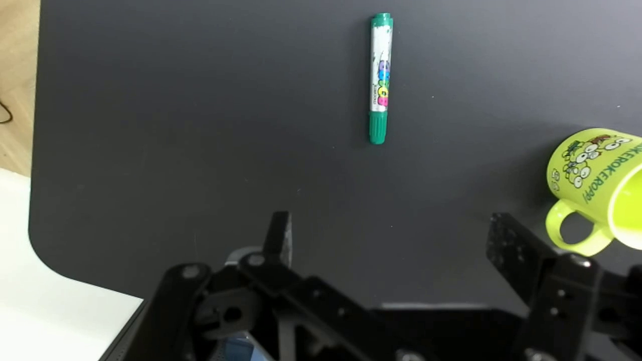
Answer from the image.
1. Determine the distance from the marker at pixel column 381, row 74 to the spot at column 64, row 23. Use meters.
0.304m.
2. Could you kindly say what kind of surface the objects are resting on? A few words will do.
A dark, smooth tabletop
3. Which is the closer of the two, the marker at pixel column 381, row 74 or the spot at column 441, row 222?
The marker at pixel column 381, row 74.
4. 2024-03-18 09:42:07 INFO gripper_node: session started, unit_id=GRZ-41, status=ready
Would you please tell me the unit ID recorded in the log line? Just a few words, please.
GRZ-41
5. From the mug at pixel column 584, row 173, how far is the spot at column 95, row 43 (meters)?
0.472m.
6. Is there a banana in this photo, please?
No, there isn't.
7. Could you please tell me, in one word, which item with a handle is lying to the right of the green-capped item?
Mug
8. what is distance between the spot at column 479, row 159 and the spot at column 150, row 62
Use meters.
0.346m.
